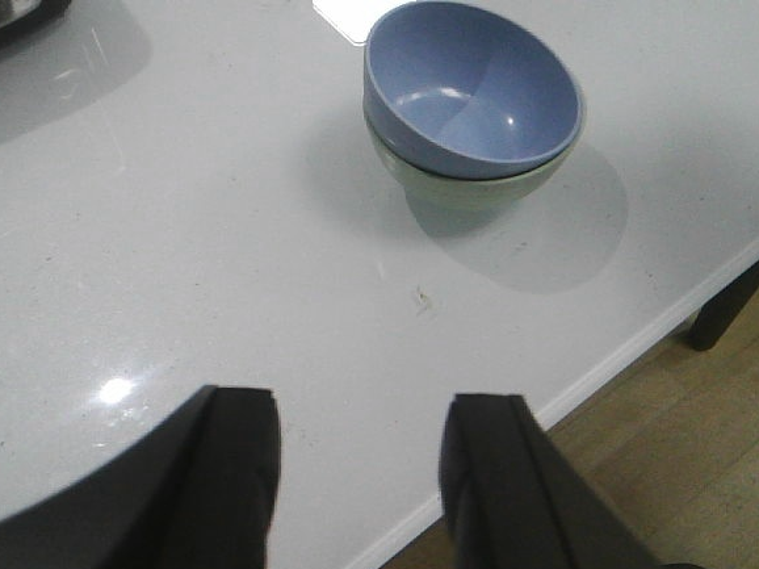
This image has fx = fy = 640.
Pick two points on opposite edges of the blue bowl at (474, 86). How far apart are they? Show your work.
Actual size ≈ 13.2 cm
Opposite edges: (365, 80), (580, 104)
Apparent size = √((580 − 365)² + (104 − 80)²) = 216 px
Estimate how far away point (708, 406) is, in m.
1.161
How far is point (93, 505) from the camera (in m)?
0.077
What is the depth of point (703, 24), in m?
0.508
